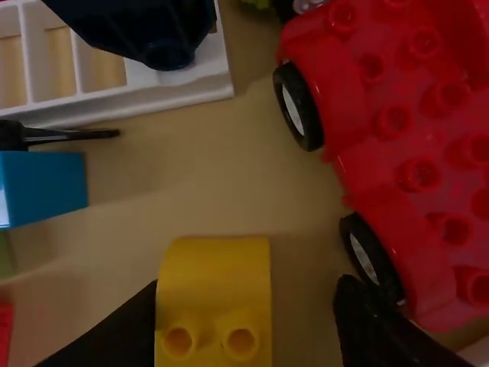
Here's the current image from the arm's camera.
sideways and vertical correction to aim the gripper at the blue block at x=46, y=187? Use centimeters.
6.0 centimeters to the left, 3.5 centimeters up.
Relative to the gripper, how far over to the left or right is the yellow block at x=216, y=307? Use centimeters.
1.0 centimeters to the left.
I'd like the distance from the camera to the blue block at x=46, y=187. Use centimeters.
8.5 centimeters.
